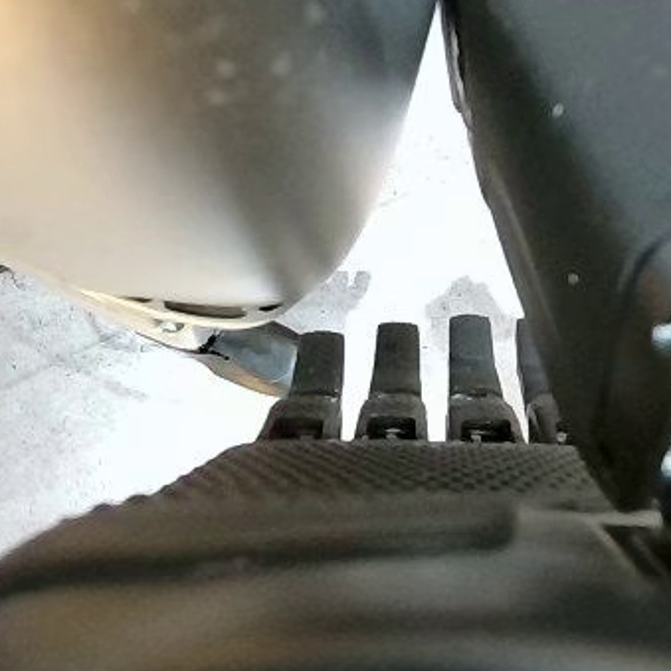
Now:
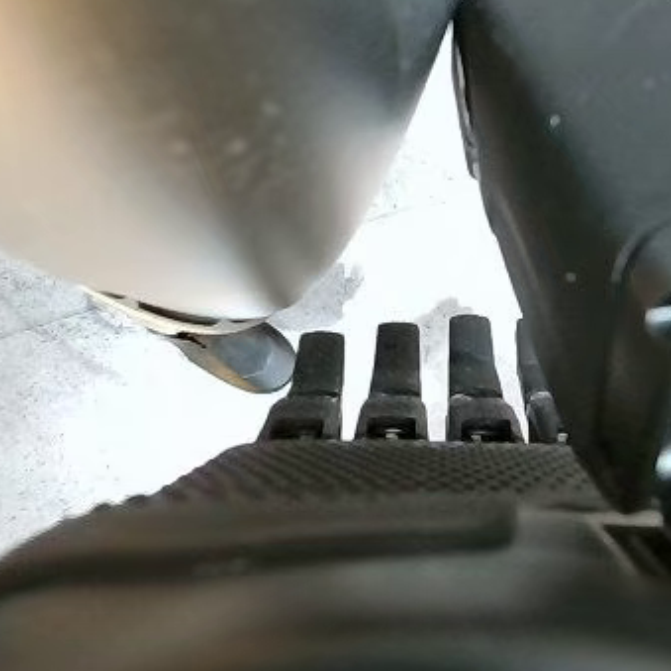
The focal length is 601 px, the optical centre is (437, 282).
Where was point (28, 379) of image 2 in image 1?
[59, 413]
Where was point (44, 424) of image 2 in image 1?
[81, 456]
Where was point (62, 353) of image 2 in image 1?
[88, 383]
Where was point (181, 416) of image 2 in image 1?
[213, 430]
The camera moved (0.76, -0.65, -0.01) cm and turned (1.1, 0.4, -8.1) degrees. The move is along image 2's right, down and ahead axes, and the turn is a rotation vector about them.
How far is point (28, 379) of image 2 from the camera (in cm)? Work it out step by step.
In image 1: (59, 413)
Lens distortion: small
Corrected for the turn = (59, 413) rotated by (-1.1, -0.4, 8.1) degrees = (36, 370)
Shift in y = 370 − 379 = -9 px, too small to triangulate
Depth by eye ≈ 56.1 cm
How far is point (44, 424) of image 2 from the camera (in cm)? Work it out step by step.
In image 1: (81, 456)
Lens distortion: small
Corrected for the turn = (81, 456) rotated by (-1.1, -0.4, 8.1) degrees = (52, 416)
Shift in x = 52 − 44 = 8 px, too small to triangulate
Depth by eye ≈ 56.0 cm
